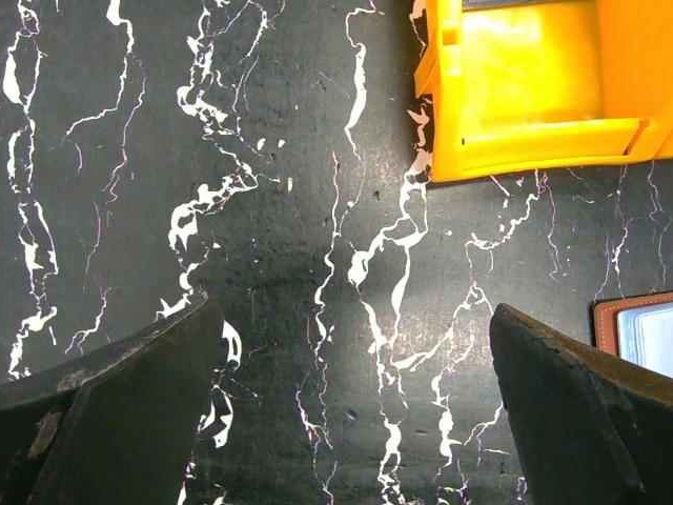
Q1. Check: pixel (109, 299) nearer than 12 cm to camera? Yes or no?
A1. No.

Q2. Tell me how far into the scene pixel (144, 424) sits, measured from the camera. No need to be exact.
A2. About 10 cm.

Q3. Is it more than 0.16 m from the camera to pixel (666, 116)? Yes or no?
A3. Yes.

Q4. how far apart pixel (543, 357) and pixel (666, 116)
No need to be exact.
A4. About 18 cm.

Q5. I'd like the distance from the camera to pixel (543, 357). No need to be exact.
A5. About 10 cm.

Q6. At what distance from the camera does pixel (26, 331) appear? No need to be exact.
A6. About 28 cm.

